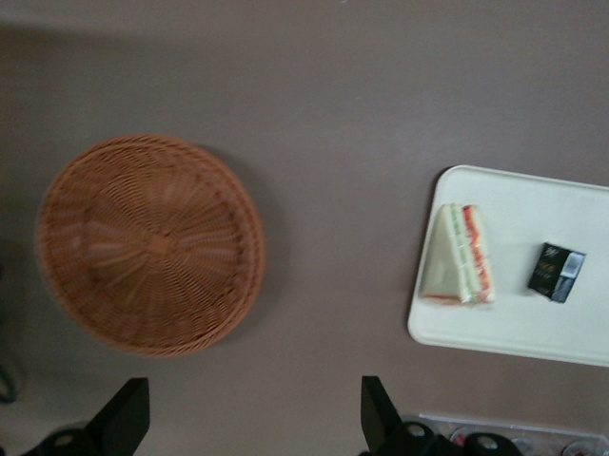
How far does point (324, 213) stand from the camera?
0.522m

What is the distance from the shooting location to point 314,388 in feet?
1.882

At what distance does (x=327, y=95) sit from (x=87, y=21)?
323mm

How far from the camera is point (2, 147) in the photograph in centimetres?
49.8

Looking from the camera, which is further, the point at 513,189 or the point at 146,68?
the point at 513,189

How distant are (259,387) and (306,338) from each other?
110 mm

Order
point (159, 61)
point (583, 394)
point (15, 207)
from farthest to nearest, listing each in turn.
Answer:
point (583, 394) → point (15, 207) → point (159, 61)

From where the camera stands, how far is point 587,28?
1.579 ft

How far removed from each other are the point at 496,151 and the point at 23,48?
64.2 centimetres

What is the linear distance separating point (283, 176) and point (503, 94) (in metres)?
0.318

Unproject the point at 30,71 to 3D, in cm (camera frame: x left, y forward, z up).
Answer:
(36.1, 48.1, 21.1)

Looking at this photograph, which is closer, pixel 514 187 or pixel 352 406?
pixel 514 187

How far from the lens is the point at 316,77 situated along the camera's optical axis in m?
0.487

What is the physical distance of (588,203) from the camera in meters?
0.523

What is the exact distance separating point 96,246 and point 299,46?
38.7 cm

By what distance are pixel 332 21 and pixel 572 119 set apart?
0.352 meters

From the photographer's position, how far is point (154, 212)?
50.0 cm

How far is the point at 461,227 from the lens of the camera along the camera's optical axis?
1.639 ft

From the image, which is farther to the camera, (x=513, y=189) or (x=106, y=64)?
(x=513, y=189)

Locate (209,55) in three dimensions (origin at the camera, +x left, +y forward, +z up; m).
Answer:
(0.127, 0.480, 0.232)

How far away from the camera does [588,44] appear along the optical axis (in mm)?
485

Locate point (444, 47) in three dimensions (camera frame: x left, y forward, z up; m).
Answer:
(-0.181, 0.483, 0.245)

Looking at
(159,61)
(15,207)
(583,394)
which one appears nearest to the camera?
(159,61)
